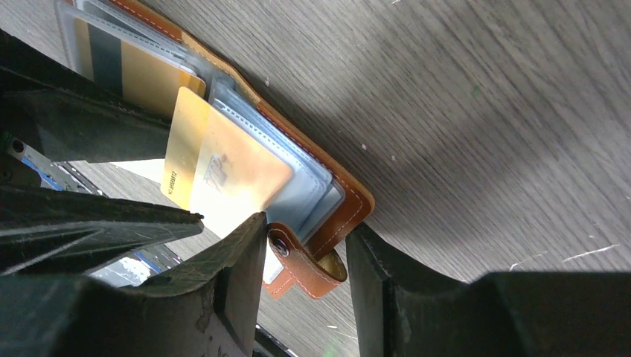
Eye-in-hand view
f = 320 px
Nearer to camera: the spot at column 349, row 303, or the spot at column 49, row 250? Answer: The spot at column 49, row 250.
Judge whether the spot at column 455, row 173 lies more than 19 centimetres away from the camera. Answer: Nope.
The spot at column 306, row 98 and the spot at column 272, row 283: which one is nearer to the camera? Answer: The spot at column 306, row 98.
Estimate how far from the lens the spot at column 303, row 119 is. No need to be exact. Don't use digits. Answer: Thirteen centimetres.
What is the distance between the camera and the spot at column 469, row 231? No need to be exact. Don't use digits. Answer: Thirteen centimetres.
